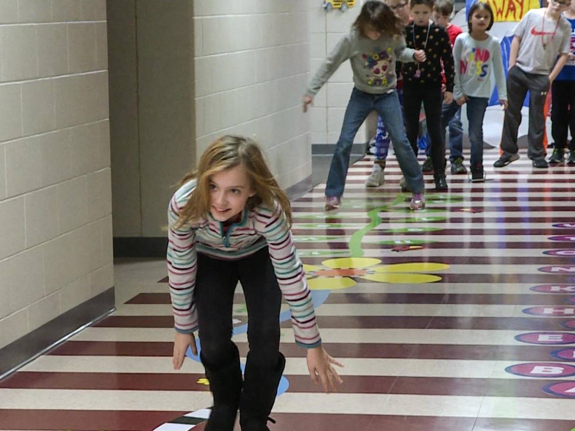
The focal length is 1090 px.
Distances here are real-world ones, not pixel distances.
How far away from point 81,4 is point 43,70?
0.54 metres

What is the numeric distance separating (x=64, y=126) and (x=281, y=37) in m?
4.36

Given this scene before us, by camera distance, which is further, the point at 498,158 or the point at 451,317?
the point at 498,158

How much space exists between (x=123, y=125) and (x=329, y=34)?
237 inches

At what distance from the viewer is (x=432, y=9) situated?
29.5 feet

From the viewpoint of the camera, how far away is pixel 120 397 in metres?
4.05

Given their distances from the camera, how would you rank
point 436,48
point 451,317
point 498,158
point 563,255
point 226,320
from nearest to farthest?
point 226,320 < point 451,317 < point 563,255 < point 436,48 < point 498,158

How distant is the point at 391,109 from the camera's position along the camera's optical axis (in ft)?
26.0

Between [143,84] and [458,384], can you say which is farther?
[143,84]

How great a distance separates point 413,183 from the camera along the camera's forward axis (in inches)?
323

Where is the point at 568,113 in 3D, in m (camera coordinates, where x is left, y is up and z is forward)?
(-2.82, 1.03, 10.88)

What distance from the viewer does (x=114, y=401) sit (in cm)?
400

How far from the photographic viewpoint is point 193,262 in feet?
10.1

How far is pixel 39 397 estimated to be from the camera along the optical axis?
408cm

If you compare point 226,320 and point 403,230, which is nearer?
point 226,320

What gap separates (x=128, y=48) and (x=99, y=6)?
4.89ft

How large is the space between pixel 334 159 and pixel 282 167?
2.89 feet

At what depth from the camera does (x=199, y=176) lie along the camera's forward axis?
2947 mm

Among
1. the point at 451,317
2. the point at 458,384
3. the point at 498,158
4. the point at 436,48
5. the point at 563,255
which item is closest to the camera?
the point at 458,384

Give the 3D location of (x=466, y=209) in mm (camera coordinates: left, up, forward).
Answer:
(-1373, 46, 8325)

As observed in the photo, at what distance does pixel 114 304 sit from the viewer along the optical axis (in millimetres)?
5501

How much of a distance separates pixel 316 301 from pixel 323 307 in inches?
4.2

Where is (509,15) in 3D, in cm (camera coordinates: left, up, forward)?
(-257, 233, 1257)
